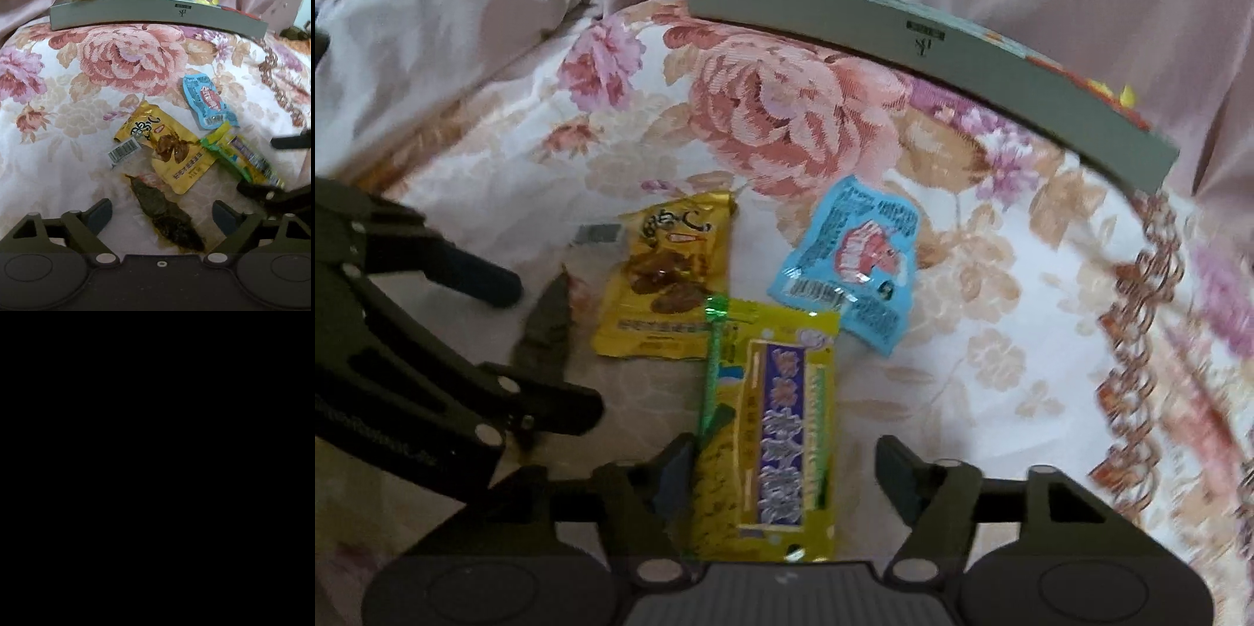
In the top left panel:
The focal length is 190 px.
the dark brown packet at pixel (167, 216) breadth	2.5 cm
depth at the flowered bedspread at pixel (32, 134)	17.0 cm
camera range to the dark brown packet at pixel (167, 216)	14.7 cm
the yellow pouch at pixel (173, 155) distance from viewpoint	18.5 cm
